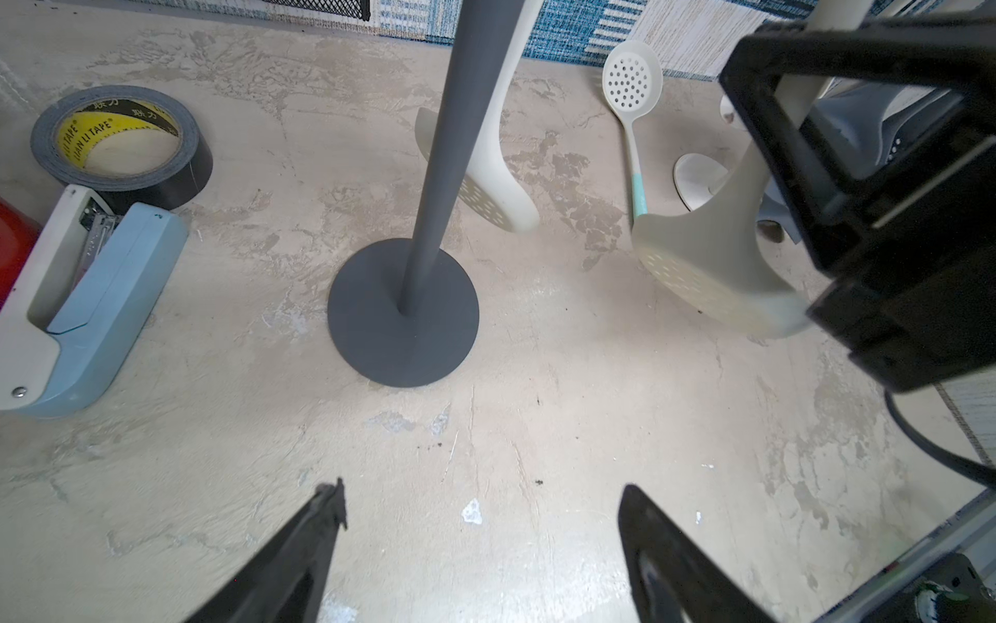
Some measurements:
- how much do we translate the arm in the plane normal to the approach direction to target the tape roll located at column 95, row 113
- left: 12.5 inches; up: 3.5 inches
- In this wrist-cam shot, is the blue stapler located at column 95, row 273 on the left or the right side of the fingers?
- left
- How much farther forward along the gripper's axis is the blue stapler located at column 95, row 273 than the fingertips?
- roughly 6.1 inches
